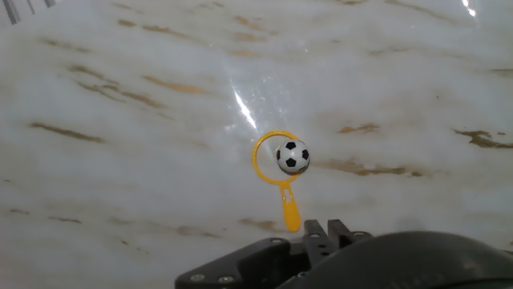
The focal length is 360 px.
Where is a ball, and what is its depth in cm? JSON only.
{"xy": [292, 155], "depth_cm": 37.0}
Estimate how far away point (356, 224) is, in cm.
39.7
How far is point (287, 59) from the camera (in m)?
0.410
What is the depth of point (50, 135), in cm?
41.0
